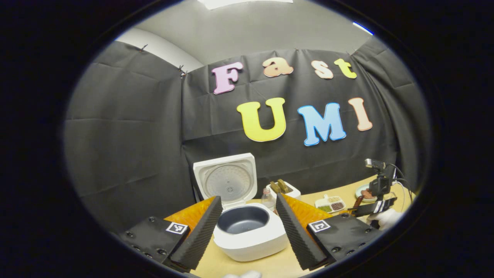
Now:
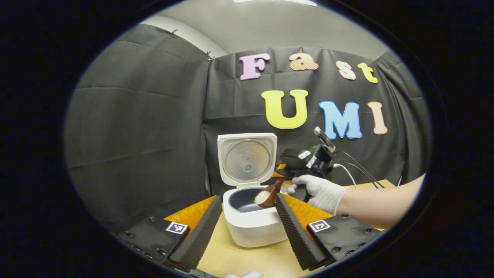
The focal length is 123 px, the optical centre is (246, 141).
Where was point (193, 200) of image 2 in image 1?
hidden
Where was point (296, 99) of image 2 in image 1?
[273, 108]
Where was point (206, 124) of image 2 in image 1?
[185, 145]
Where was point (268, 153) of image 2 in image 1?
[247, 174]
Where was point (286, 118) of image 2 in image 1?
[265, 130]
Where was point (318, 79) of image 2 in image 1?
[295, 83]
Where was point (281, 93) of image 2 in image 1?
[257, 104]
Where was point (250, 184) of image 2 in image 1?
[235, 204]
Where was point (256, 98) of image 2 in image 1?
[232, 113]
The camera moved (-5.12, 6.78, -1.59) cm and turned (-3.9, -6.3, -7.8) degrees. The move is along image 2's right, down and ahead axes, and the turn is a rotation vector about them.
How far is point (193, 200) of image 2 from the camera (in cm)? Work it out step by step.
Same point in image 1: hidden, so can't triangulate
Estimated depth ≈ 80.9 cm
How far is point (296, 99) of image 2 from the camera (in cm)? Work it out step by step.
Same point in image 1: (273, 108)
Lens distortion: too large to triangulate
Estimated depth ≈ 81.0 cm
